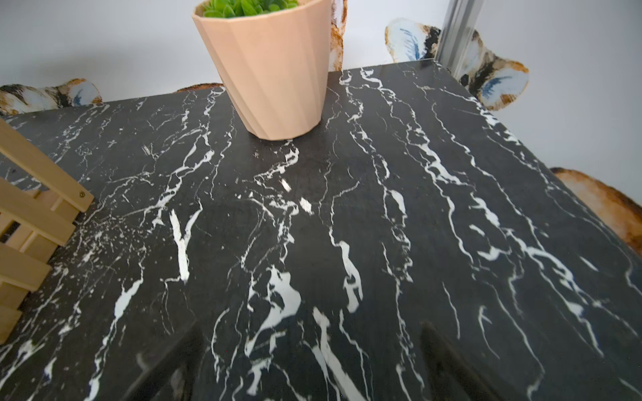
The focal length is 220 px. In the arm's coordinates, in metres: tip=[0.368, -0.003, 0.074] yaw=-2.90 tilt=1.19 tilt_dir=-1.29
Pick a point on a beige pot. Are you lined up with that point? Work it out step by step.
Beige pot: at (271, 50)
Spot straight below the gripper: (321, 358)
Error right in the image ≈ -0.034 m
Error up in the image ≈ 0.199 m
Image right, in the arm's axes = (cos(yaw), sin(yaw)) = (cos(-2.90), sin(-2.90)) = (-0.971, -0.239)
Image up, in the arm's axes = (-sin(yaw), cos(yaw)) = (0.239, -0.971)
Move = error right × image right + error up × image up = -0.034 × (-0.971, -0.239) + 0.199 × (0.239, -0.971) = (0.081, -0.185) m
New position = tip + move = (0.368, -0.003) + (0.081, -0.185) = (0.449, -0.188) m
Distance to move = √(0.081² + (-0.185)²) = 0.202 m
Lined up (within 0.02 m)? 0.202 ≥ 0.02, so no
